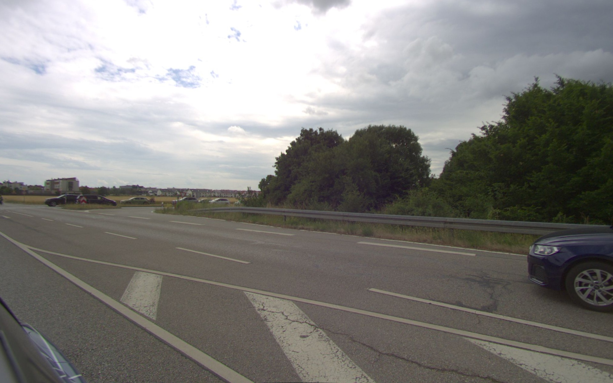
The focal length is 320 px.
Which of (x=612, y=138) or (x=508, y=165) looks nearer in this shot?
(x=612, y=138)

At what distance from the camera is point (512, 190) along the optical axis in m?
14.7

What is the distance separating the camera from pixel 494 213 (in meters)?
12.6

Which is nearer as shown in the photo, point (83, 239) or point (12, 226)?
point (83, 239)

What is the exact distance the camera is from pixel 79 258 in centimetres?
748

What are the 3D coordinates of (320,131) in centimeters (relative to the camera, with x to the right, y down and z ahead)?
(224, -670, 3744)

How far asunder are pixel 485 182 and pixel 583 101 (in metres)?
4.64

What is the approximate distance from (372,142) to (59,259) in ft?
63.7

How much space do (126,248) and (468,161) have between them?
18183 millimetres

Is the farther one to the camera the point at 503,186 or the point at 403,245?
the point at 503,186

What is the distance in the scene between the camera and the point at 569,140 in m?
12.3

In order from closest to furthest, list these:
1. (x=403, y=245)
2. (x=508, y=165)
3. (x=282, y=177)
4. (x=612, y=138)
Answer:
(x=403, y=245) < (x=612, y=138) < (x=508, y=165) < (x=282, y=177)

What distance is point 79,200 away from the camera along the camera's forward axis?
32942mm

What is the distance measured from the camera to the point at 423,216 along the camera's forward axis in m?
12.0

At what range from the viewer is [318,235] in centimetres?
1151

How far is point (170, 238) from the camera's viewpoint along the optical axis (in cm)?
1079

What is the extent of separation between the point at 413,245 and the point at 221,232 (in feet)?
23.9

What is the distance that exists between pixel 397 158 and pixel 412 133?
10.9 m

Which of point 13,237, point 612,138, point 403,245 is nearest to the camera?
point 403,245

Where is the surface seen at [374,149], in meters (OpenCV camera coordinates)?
(5.22, -2.91, 23.04)

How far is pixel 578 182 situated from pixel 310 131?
2760cm

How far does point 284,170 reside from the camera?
108ft

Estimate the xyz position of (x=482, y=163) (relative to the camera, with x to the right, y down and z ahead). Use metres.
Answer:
(8.62, -1.25, 15.21)
